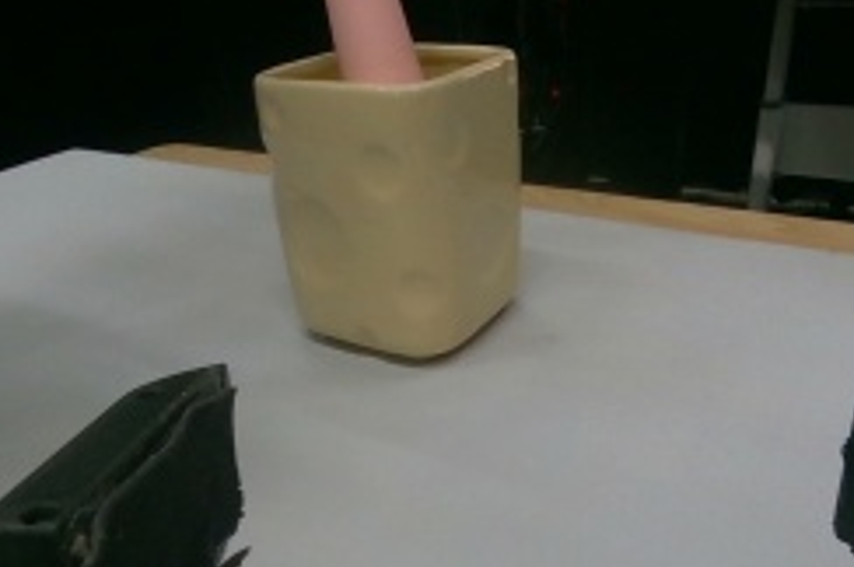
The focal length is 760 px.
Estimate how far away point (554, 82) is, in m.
1.83
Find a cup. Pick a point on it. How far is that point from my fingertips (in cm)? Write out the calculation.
Where the fingertips would meet: at (520, 415), depth ≈ 11.2 cm
Cup: at (393, 152), depth ≈ 26.2 cm
Ahead = object depth - fingertip depth = 26.2 - 11.2 = 15.0 cm
Right of the fingertips ≈ -3.2 cm
Down from the fingertips ≈ -8.2 cm
Straight-line distance = √(ahead² + right² + down²) = √(15.0² + (-3.2)² + (-8.2)²) = 17.4 cm
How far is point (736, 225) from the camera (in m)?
0.47
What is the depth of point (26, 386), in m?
0.32
